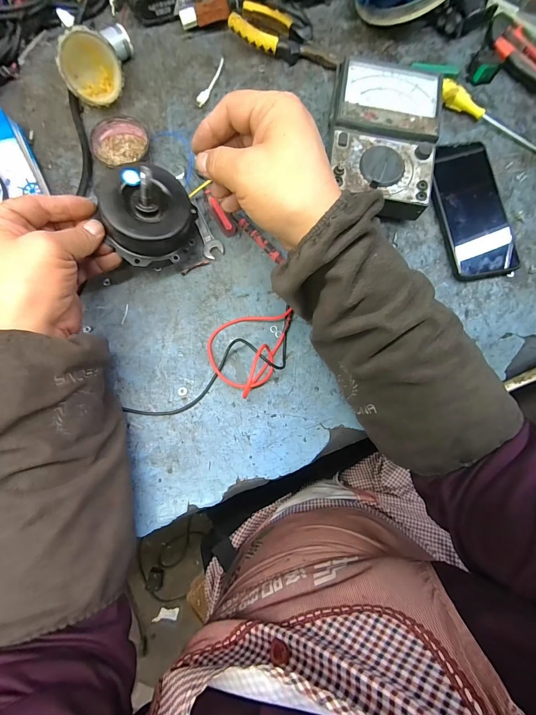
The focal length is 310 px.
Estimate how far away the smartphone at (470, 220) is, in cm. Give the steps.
Edge pixels: (450, 145), (489, 278)
Actual span parallel to the image plane ≈ 15.9 cm
Apparent span = √((489 − 450)² + (278 − 145)²) = 139 px
Depth = focal length × actual span / apparent span = 310 × 15.9 / 139 = 35.5 cm
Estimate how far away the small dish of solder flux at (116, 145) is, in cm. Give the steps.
Edge pixels: (90, 142), (149, 142)
Actual span parallel to the image plane ≈ 6.7 cm
Apparent span = 149 − 90 = 59 px
Depth = focal length × actual span / apparent span = 310 × 6.7 / 59 = 35.2 cm
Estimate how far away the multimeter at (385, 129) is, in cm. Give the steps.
Edge pixels: (385, 63), (386, 218)
Actual span parallel to the image plane ≈ 17.3 cm
Apparent span = √((386 − 385)² + (218 − 63)²) = 155 px
Depth = focal length × actual span / apparent span = 310 × 17.3 / 155 = 34.6 cm
